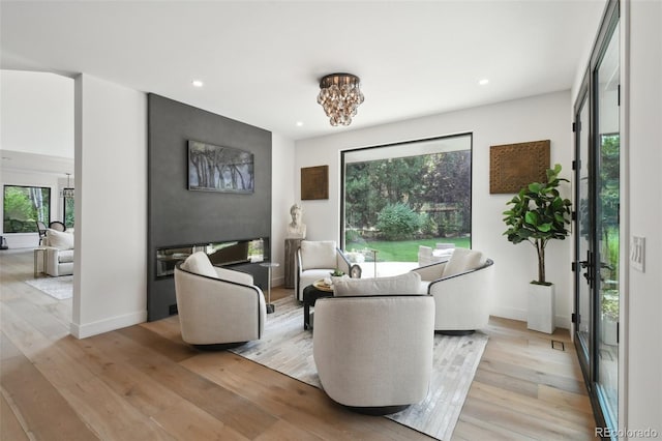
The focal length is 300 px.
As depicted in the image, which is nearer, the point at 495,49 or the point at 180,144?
the point at 495,49

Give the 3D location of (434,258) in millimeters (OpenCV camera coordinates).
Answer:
(1467, 533, 4277)

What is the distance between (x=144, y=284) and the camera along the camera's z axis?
3.68 meters

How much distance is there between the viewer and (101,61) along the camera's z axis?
2857mm

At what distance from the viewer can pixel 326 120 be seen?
183 inches

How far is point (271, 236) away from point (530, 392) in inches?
164

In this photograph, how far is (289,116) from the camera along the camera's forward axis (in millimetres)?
4453

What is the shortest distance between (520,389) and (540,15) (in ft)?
8.93

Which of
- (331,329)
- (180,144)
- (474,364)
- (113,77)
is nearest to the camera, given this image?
(331,329)

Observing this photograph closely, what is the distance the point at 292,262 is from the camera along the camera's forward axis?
17.3 feet

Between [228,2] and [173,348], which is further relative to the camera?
[173,348]

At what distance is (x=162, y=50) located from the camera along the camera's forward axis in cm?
265

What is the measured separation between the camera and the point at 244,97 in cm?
376

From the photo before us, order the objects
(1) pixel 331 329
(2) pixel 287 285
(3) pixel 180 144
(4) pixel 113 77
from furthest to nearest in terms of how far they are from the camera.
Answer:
(2) pixel 287 285, (3) pixel 180 144, (4) pixel 113 77, (1) pixel 331 329

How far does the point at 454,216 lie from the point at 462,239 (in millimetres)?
341

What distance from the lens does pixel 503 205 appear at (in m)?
3.84

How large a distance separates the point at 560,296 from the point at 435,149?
244 centimetres

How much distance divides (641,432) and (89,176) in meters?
4.35

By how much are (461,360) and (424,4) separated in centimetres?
282

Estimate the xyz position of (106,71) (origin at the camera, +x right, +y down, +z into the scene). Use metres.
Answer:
(-2.28, -1.50, 3.07)

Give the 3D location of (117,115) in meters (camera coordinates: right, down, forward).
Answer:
(-2.40, -1.18, 3.40)

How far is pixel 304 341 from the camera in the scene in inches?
121

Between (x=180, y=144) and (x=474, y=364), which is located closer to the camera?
(x=474, y=364)
